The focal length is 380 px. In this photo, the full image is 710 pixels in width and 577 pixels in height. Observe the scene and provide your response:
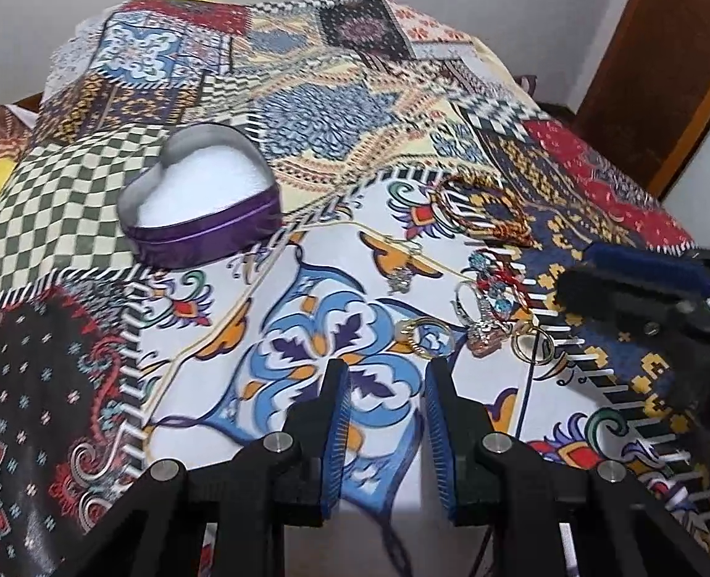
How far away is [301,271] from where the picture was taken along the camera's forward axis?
17.9 centimetres

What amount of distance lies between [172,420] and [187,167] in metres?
0.16

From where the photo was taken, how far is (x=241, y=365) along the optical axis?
0.15 meters

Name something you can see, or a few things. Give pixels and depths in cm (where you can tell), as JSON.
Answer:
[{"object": "purple heart-shaped tin", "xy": [204, 211], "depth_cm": 20.2}, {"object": "gold ring", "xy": [427, 338]}, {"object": "wooden door", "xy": [691, 20]}, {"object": "beaded bracelet", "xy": [502, 306]}]

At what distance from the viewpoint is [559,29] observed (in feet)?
4.53

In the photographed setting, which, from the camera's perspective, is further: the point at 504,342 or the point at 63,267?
the point at 63,267

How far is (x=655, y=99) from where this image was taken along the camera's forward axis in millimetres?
1221

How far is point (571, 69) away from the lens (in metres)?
1.62

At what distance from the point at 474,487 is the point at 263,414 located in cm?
8.2

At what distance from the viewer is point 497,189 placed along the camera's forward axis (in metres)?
0.23

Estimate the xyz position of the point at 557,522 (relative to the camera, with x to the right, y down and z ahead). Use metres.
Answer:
(0.035, 0.043, 0.051)

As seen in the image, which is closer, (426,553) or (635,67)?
(426,553)

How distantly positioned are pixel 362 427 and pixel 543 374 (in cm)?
7.5

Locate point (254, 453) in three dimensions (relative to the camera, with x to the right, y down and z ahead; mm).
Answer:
(-23, 37, 77)

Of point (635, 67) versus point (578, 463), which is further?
point (635, 67)

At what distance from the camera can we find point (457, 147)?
9.82 inches

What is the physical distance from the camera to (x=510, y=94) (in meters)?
0.52

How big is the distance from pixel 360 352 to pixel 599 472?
0.318 feet
